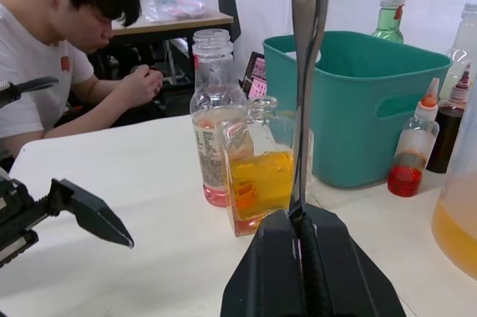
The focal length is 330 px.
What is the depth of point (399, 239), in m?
0.37
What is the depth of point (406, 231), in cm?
37.8
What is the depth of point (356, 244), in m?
0.07
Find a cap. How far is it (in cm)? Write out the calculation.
Location: (426, 110)
Edge pixels: (423, 120), (437, 78)
Size in the image = √((437 − 423)² + (120 − 78)²) = 44 px
Actual size ≈ 5.0 cm
Distance from the camera = focal length × actual size ÷ size in the image = 330 × 5.0 ÷ 44 = 37.5 cm
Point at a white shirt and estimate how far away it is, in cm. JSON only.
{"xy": [23, 58], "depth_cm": 77.0}
